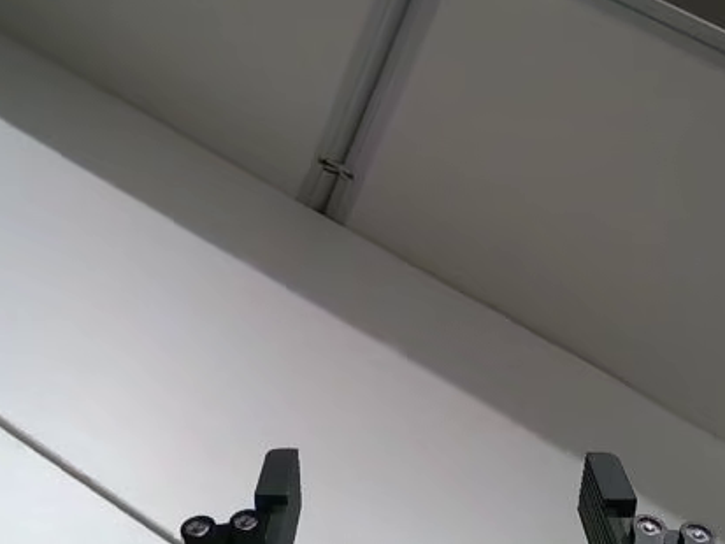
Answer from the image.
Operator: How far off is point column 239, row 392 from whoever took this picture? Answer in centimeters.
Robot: About 52.0 centimeters.
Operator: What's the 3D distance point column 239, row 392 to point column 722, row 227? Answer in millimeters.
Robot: The distance is about 535 millimeters.
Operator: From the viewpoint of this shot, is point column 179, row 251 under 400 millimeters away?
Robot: No.
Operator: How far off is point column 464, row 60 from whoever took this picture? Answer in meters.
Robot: 0.761 meters from the camera.
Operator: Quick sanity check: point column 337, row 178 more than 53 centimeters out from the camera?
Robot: Yes.
